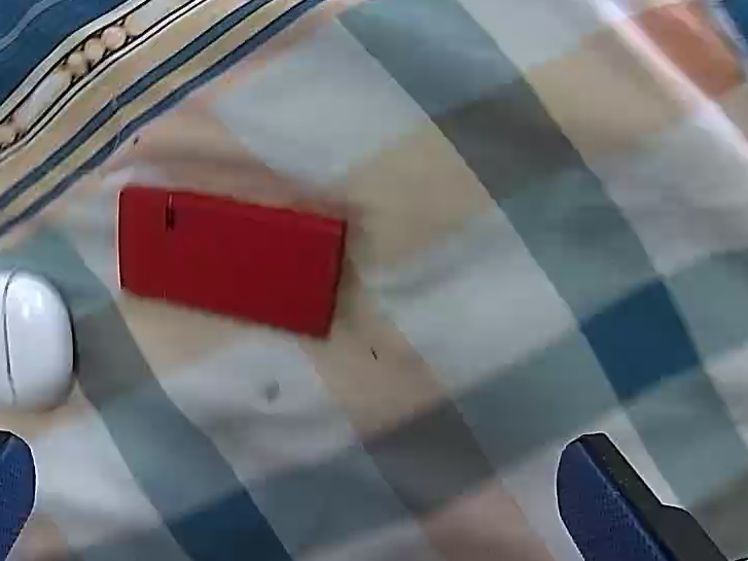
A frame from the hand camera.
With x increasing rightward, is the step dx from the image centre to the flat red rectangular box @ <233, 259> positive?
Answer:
No
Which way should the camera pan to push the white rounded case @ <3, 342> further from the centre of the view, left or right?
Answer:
Right
